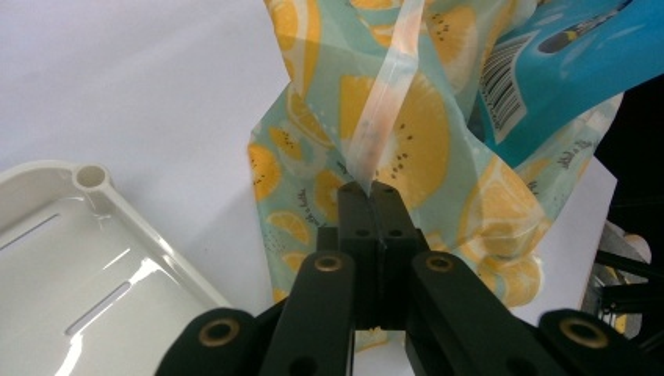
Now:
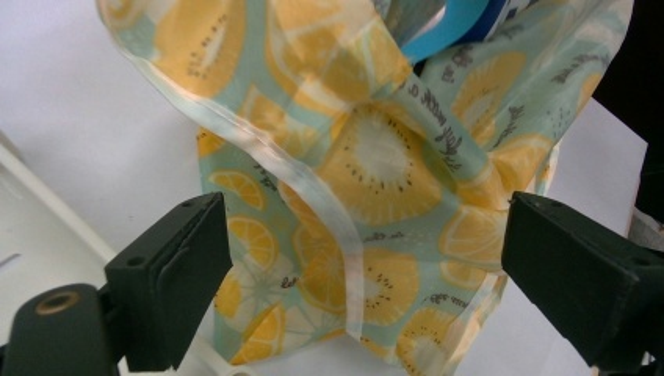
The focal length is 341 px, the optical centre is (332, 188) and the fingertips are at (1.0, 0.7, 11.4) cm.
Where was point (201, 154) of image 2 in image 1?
[258, 199]
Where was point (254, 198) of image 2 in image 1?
[301, 234]
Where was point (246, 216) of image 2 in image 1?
[298, 250]
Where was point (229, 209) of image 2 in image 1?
[284, 246]
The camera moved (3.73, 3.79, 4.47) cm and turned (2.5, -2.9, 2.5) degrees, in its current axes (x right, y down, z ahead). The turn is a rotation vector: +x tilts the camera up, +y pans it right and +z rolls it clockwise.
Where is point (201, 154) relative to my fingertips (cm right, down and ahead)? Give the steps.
In image 1: (258, 199)
Lens distortion: small
Corrected for the turn = (258, 199) rotated by (-2.5, 2.9, -2.5) degrees = (277, 217)
Disparity in x = 277 - 201 = 76 px
Pixels from centre = 277 - 332 = -55 px
Depth = (focal length · move right - pixels from centre · move ahead) / disparity = (341 · 3.73 - (-55) · 4.47) / 76 = (1271.93 - (-245.85)) / 76 = 1517.78 / 76 = 20.0 cm
Right of the camera = (x - centre x) · depth / focal length = (201 - 332) · 20.0 / 341 = -7.7 cm
Down from the camera = (y - centre y) · depth / focal length = (154 - 188) · 20.0 / 341 = -2.0 cm
From the fingertips = (right, down, depth) - fingertips = (-7.7, -2.0, 20.0) - (1.0, 0.7, 11.4) = (-8.7, -2.7, 8.6) cm
Would closing now pinch that exact spot? no
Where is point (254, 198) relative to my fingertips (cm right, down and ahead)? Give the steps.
In image 1: (301, 234)
Lens distortion: small
Corrected for the turn = (301, 234) rotated by (-2.5, 2.9, -2.5) degrees = (321, 250)
Disparity in x = 321 - 254 = 67 px
Pixels from centre = 321 - 332 = -11 px
Depth = (focal length · move right - pixels from centre · move ahead) / disparity = (341 · 3.73 - (-11) · 4.47) / 67 = (1271.93 - (-49.17)) / 67 = 1321.1 / 67 = 19.7 cm
Right of the camera = (x - centre x) · depth / focal length = (254 - 332) · 19.7 / 341 = -4.5 cm
Down from the camera = (y - centre y) · depth / focal length = (198 - 188) · 19.7 / 341 = 0.6 cm
From the fingertips = (right, down, depth) - fingertips = (-4.5, 0.6, 19.7) - (1.0, 0.7, 11.4) = (-5.5, -0.1, 8.3) cm
Would closing now pinch that exact spot? no
